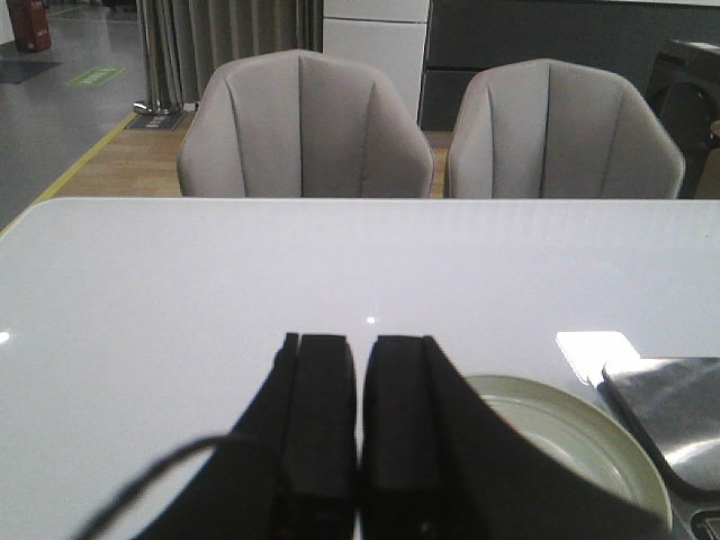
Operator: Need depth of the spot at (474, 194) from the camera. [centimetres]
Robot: 116.4cm
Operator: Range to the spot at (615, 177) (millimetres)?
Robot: 1187mm
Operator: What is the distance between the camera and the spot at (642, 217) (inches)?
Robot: 34.9in
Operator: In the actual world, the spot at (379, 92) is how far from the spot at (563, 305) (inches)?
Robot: 25.3in
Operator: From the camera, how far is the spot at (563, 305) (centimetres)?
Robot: 65.2cm
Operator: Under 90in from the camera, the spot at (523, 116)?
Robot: yes
